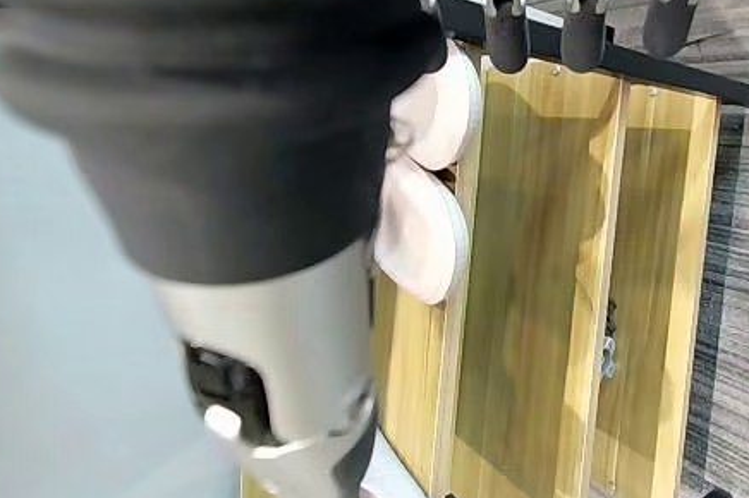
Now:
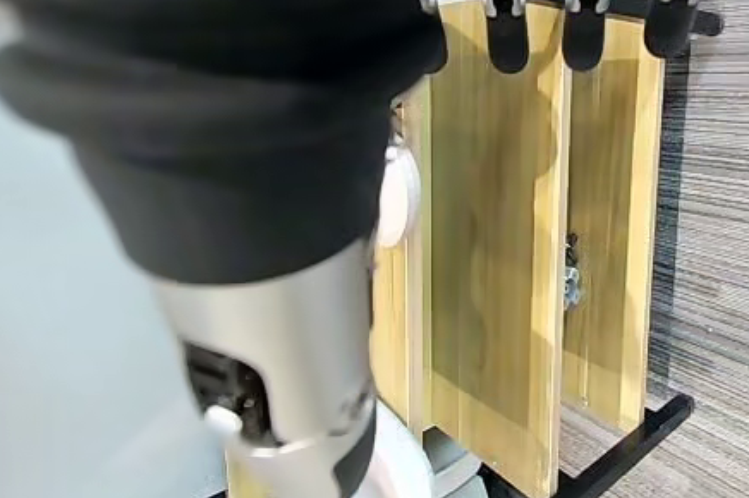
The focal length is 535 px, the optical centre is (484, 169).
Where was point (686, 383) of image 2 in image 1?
[724, 478]
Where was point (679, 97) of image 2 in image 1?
[730, 169]
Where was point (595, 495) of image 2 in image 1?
out of view
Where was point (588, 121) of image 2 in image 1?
[636, 186]
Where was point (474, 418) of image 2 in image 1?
[495, 490]
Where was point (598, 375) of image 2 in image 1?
[629, 458]
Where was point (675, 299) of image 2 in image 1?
[717, 383]
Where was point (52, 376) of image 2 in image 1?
[81, 398]
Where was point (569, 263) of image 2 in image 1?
[607, 332]
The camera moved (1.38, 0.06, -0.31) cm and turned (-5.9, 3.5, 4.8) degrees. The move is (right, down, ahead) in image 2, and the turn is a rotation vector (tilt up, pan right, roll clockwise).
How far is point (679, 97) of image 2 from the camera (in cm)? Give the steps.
Same point in image 1: (730, 169)
Lens distortion: small
Corrected for the turn = (730, 169) rotated by (5.9, -3.5, -4.8) degrees = (690, 96)
Parallax in x = 690 - 679 = 11 px
Pixels from centre = 690 - 484 = 206 px
Depth = (focal length * move right - pixels from centre * move ahead) / parallax = (535 * 1.38 - 206 * (-0.31)) / 11 = (738.3 - (-63.86)) / 11 = 802.16 / 11 = 72.9 cm
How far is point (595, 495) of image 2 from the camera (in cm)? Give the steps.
Same point in image 1: out of view, so can't triangulate
Estimated depth ~ 59.9 cm
